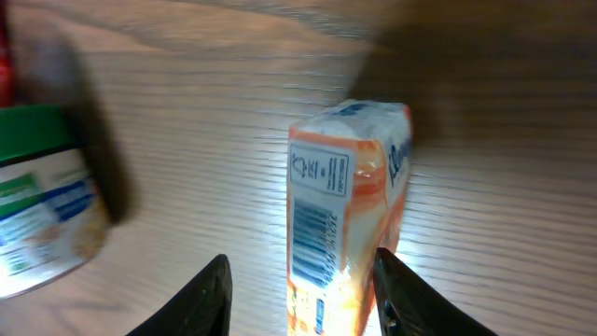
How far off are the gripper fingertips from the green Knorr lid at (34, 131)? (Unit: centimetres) 14.7
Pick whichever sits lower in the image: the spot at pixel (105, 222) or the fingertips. the fingertips
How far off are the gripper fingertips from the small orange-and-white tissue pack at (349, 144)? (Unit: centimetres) 4.7
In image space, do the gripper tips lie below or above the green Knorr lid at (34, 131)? below
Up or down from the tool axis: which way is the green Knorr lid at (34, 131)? up
